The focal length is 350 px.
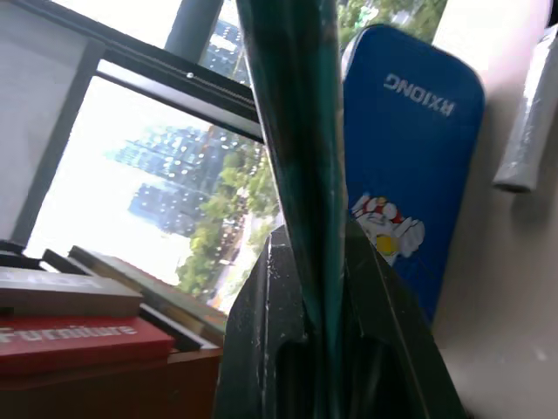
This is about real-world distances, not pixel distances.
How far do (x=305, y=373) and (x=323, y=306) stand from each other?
0.038ft

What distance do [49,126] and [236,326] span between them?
935mm

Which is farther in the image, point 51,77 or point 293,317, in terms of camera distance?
point 51,77

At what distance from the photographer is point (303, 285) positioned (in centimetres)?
6.2

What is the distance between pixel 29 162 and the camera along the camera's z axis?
0.791 m

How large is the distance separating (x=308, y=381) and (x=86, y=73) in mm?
953

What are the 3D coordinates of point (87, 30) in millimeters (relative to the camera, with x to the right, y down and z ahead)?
(-455, -428, 812)

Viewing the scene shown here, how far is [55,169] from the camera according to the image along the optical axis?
81.3cm

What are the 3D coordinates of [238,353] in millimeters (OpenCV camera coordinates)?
(-7, 24, 58)

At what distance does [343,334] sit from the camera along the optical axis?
0.203 ft

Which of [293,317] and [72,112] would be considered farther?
[72,112]

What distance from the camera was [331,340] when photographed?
0.202 ft

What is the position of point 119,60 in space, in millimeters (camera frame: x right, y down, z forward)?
(-380, -356, 813)

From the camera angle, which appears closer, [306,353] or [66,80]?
[306,353]

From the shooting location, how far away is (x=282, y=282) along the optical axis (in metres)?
0.067

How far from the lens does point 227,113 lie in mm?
862

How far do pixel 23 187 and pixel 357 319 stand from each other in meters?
0.948

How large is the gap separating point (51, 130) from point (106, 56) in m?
0.220

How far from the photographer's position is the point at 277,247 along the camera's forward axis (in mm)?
76

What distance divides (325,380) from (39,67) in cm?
99.3

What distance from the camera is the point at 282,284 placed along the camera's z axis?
67 millimetres
